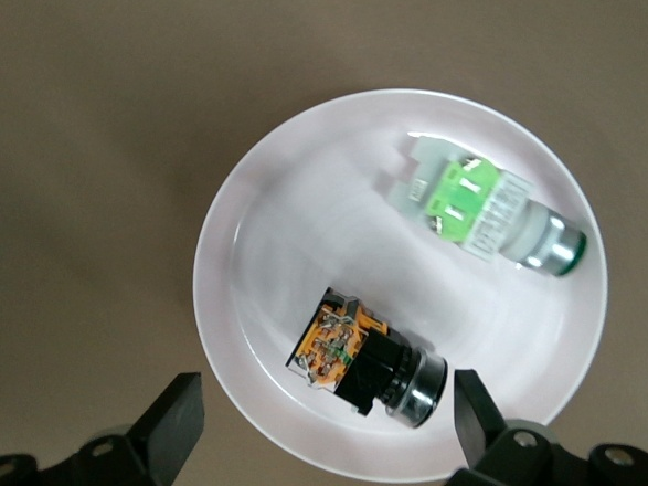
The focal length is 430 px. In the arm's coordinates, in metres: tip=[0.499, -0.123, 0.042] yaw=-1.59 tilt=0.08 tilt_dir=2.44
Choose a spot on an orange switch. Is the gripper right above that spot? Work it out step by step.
Orange switch: at (363, 358)
Where the gripper would land: (332, 350)
Gap right in the picture ≈ 0.013 m
Gap up in the picture ≈ -0.004 m
Picture right, in the arm's axes = (cos(yaw), sin(yaw)) = (cos(-1.59), sin(-1.59)) = (-0.019, -1.000)
Picture up, in the arm's axes = (-sin(yaw), cos(yaw)) = (1.000, -0.019)
Move = gap right * picture right + gap up * picture up = 0.013 * (-0.019, -1.000) + (-0.004) * (1.000, -0.019) = (-0.004, -0.013) m
New position = tip + move = (0.499, -0.123) + (-0.004, -0.013) = (0.495, -0.136) m
Distance to move = sqrt((-0.004)^2 + (-0.013)^2) = 0.014 m
Lined up (within 0.02 m)? 0.014 < 0.02, so yes
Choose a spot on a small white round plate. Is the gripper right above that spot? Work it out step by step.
Small white round plate: at (236, 288)
Where the gripper would land: (332, 350)
Gap right in the picture ≈ -0.048 m
Gap up in the picture ≈ 0.020 m
Picture right, in the arm's axes = (cos(yaw), sin(yaw)) = (cos(-1.59), sin(-1.59)) = (-0.019, -1.000)
Picture up, in the arm's axes = (-sin(yaw), cos(yaw)) = (1.000, -0.019)
Move = gap right * picture right + gap up * picture up = -0.048 * (-0.019, -1.000) + 0.020 * (1.000, -0.019) = (0.021, 0.048) m
New position = tip + move = (0.499, -0.123) + (0.021, 0.048) = (0.520, -0.075) m
Distance to move = sqrt(0.021^2 + 0.048^2) = 0.052 m
Lined up (within 0.02 m)? 0.052 >= 0.02, so no
